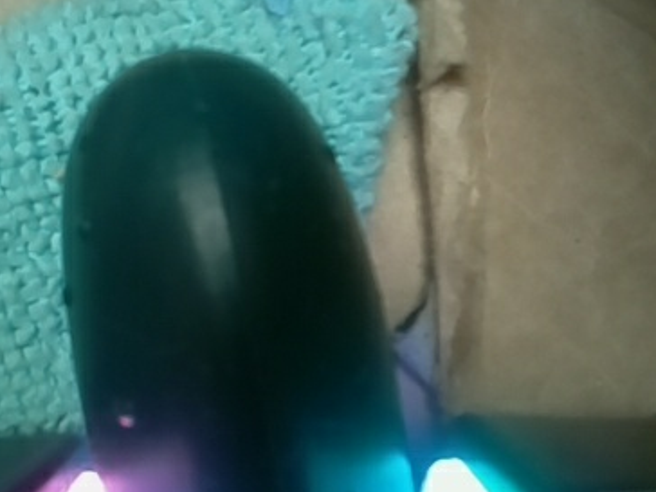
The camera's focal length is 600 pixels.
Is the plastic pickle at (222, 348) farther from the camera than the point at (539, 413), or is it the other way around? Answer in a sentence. That's the point at (539, 413).
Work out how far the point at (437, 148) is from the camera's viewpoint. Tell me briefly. Roughly 7.0 centimetres from the viewpoint.
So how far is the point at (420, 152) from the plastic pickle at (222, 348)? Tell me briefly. approx 3.5 centimetres
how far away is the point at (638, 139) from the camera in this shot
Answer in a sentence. It's roughly 7.6 centimetres from the lens.
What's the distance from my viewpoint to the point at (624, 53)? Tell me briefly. About 7.7 centimetres from the camera.
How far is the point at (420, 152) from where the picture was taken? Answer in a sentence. That's 7.2 centimetres.
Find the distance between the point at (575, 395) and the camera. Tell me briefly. 7.4 centimetres from the camera.
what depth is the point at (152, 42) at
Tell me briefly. 6.4 centimetres, roughly.
